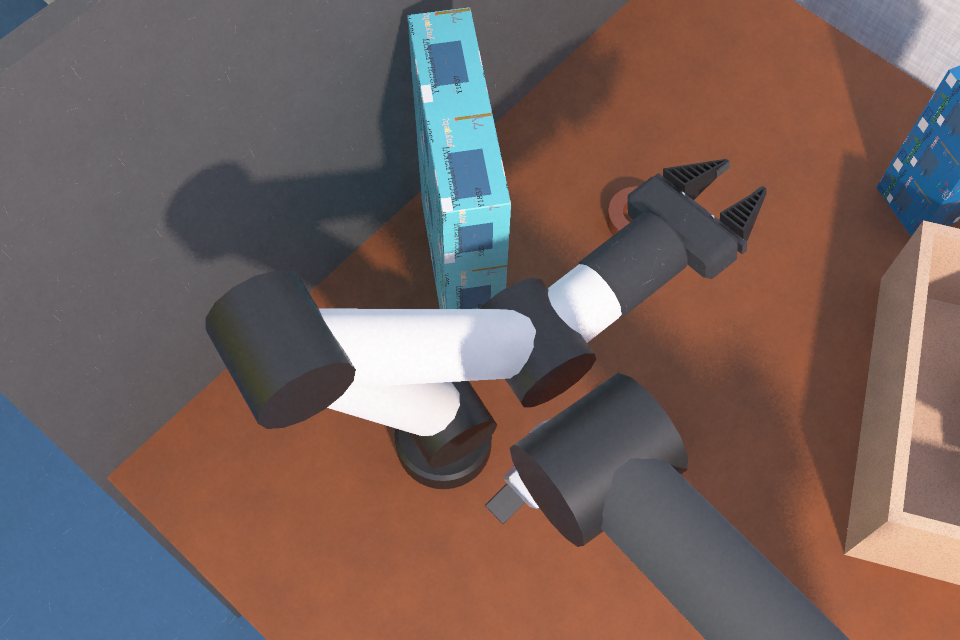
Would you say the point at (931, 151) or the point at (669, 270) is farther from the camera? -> the point at (931, 151)
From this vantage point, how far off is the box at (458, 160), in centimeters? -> 86.0 cm
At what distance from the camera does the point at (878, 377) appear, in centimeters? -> 107.0 cm
